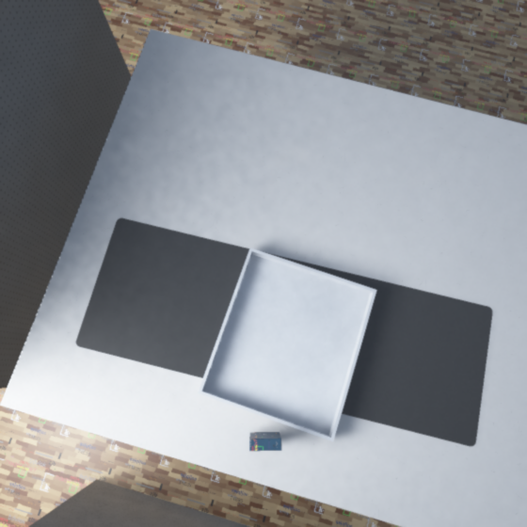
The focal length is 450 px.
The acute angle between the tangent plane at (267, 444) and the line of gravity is 90 degrees.
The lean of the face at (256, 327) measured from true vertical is 90 degrees.
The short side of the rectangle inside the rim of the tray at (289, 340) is 208 mm.
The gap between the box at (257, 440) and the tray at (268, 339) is 15 mm.
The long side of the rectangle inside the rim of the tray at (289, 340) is 235 mm.
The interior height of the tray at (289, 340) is 21 mm.
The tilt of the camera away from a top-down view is 13 degrees.
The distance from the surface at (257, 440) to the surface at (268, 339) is 159 mm.
